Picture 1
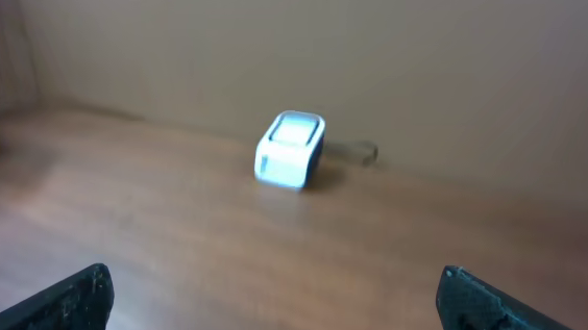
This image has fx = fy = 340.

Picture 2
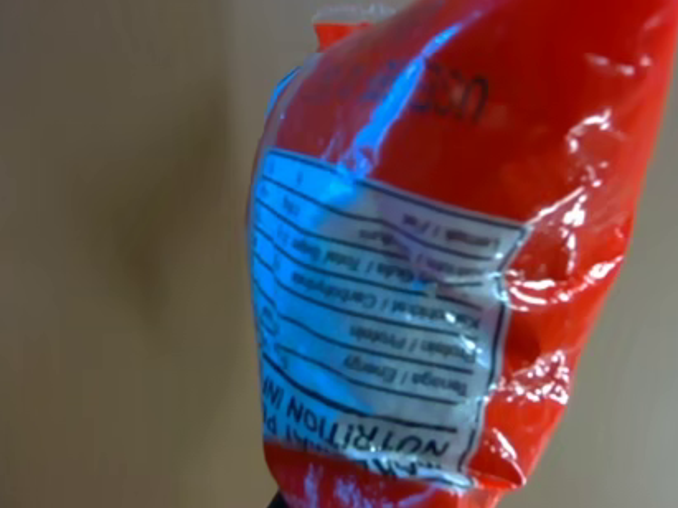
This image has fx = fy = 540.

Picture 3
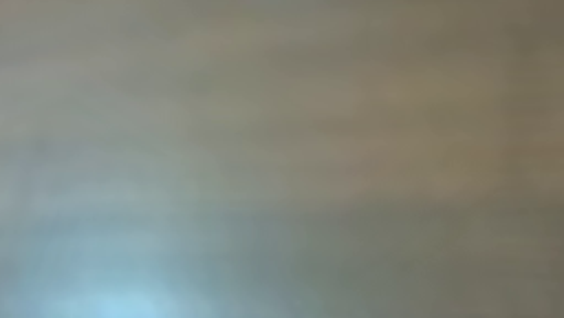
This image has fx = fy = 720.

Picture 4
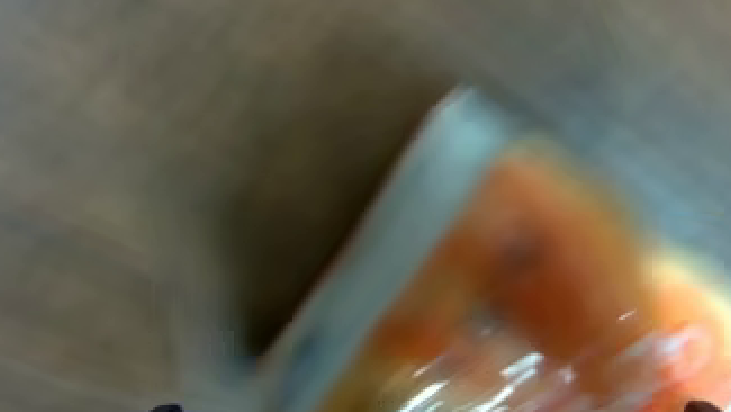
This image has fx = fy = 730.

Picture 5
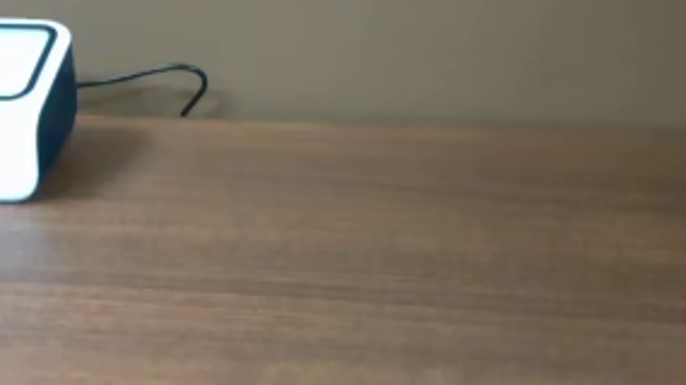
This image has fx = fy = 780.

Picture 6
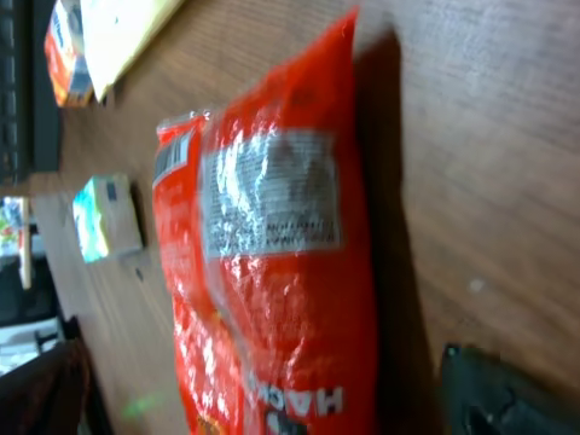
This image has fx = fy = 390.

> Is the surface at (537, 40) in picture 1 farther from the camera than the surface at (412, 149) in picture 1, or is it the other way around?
surface at (412, 149) in picture 1
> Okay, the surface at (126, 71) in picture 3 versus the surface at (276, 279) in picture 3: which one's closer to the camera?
surface at (276, 279) in picture 3
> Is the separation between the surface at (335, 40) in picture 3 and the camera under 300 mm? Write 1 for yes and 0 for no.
0
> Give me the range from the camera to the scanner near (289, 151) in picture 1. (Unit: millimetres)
532
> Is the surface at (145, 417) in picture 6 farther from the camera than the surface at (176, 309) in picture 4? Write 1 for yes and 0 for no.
1
